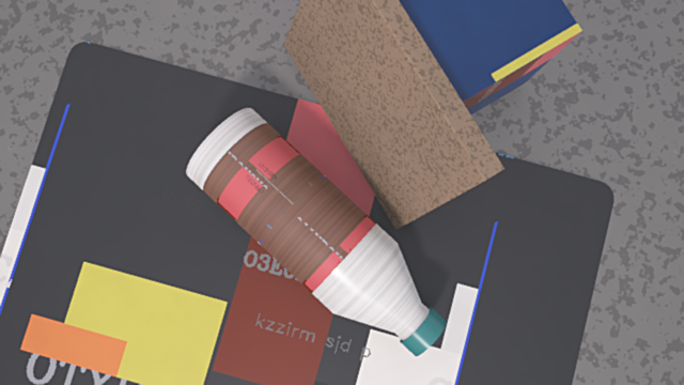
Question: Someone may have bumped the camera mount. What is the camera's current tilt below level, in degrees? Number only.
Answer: 84

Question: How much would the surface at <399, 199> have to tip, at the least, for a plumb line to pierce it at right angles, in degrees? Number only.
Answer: 70

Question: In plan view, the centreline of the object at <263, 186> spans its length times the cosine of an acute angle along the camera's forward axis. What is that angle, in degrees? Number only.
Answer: 48

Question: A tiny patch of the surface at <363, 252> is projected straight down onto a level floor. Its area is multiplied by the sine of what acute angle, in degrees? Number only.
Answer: 70

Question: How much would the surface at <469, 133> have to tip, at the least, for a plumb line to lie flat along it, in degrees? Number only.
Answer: 70

